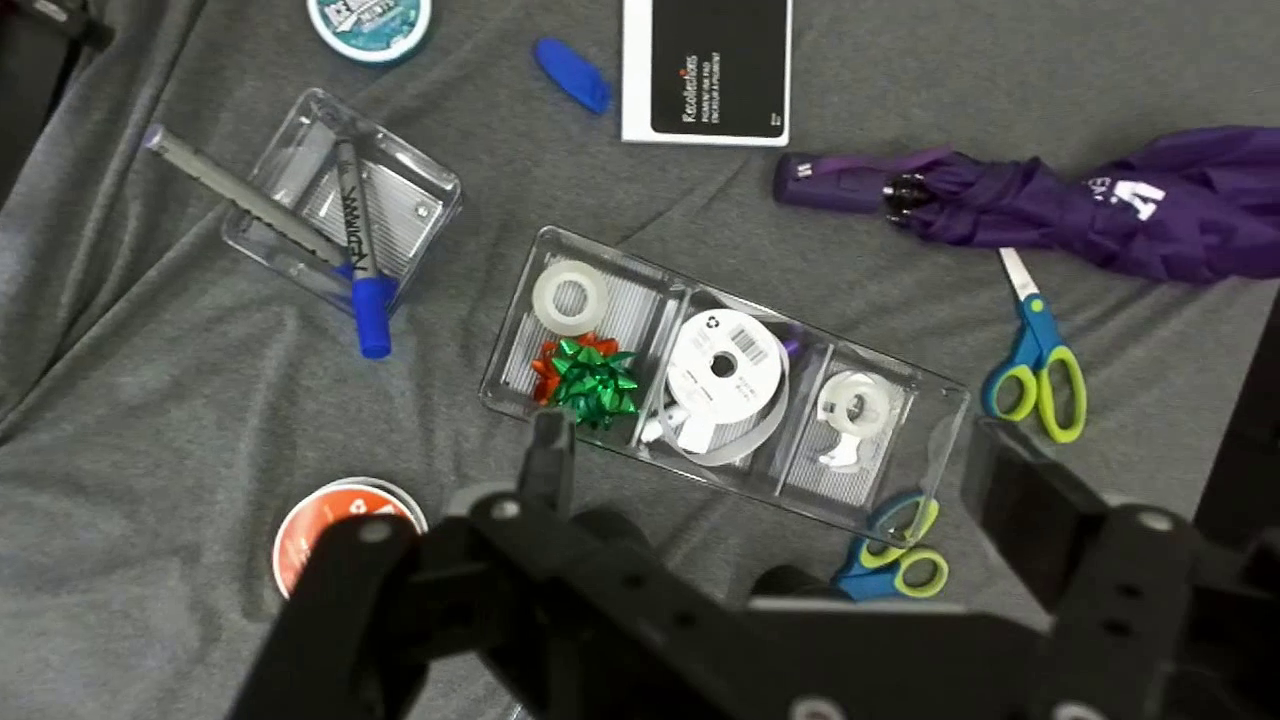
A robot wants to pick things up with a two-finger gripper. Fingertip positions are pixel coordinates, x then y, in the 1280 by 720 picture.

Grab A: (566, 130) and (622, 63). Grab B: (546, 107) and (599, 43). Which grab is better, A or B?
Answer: B

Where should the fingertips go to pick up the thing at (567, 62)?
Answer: [[550, 100], [595, 51]]

